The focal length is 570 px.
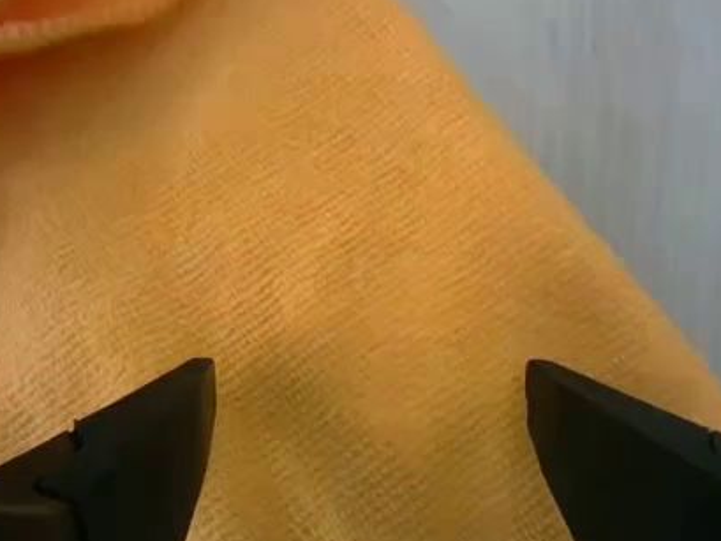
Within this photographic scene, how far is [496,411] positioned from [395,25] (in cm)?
8.8

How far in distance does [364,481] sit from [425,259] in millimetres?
46

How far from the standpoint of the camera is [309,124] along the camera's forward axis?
12.6cm

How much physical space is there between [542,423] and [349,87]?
8.1 cm

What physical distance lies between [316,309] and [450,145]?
1.81 inches

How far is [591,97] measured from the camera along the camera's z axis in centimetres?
14.2

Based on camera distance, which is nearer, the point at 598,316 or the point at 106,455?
the point at 106,455

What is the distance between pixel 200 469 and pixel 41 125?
88 millimetres

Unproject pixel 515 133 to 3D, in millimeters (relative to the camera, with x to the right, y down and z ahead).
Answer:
(36, -32, 138)

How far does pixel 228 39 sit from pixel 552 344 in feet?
0.323

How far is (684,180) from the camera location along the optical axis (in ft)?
0.448

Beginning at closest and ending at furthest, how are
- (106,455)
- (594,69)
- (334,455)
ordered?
(106,455), (334,455), (594,69)

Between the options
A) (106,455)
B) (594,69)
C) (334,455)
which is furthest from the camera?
(594,69)

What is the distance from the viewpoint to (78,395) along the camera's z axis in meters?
0.110

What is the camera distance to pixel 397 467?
0.355 ft

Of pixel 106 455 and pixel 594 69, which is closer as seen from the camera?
pixel 106 455

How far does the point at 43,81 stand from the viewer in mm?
128

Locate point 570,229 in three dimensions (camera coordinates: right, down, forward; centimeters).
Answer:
(4.2, -0.8, 11.8)

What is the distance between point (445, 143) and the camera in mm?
125

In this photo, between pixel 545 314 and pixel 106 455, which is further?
pixel 545 314

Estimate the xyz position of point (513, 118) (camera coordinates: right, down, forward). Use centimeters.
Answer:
(3.6, -3.6, 13.9)

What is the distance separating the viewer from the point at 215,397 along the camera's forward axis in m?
0.107

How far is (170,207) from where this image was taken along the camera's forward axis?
0.121m
